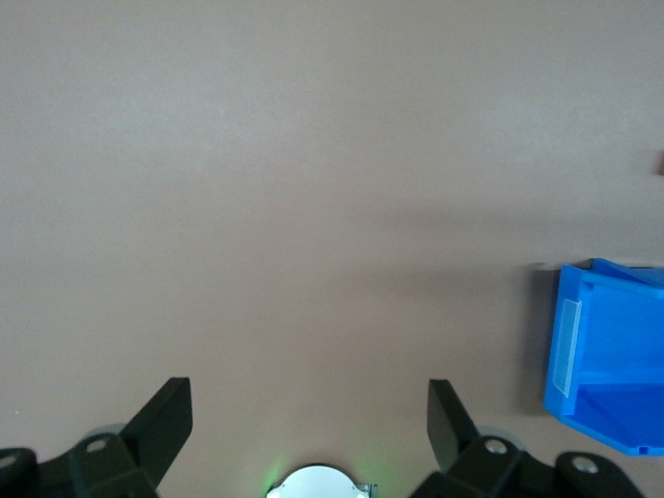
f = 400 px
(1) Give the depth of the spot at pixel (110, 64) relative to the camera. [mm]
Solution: 568 mm
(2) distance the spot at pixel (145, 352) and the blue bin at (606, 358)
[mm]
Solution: 765 mm
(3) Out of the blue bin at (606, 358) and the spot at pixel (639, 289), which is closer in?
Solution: the spot at pixel (639, 289)
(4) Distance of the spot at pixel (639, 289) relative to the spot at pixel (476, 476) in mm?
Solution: 556 mm
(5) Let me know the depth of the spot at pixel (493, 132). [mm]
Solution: 585 mm
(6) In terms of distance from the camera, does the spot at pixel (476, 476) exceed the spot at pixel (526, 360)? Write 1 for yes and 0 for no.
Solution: 0
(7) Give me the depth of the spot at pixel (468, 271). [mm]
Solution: 630 mm
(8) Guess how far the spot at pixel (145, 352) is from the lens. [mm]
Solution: 662 mm
